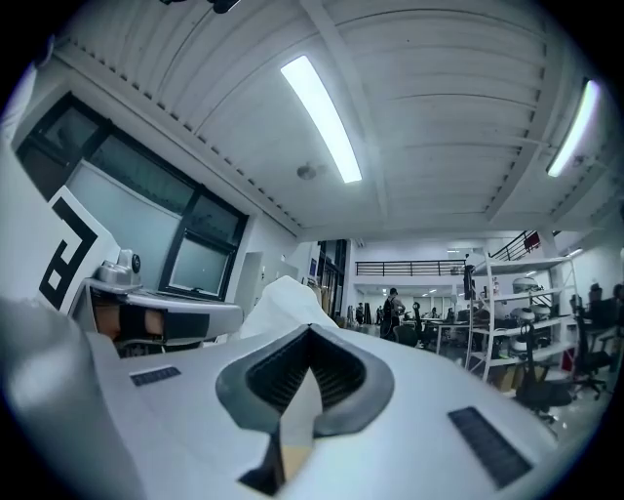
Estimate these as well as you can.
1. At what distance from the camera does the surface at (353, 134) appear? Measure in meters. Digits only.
1.2
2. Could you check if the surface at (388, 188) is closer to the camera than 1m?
no
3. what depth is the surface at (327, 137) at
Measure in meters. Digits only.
1.0
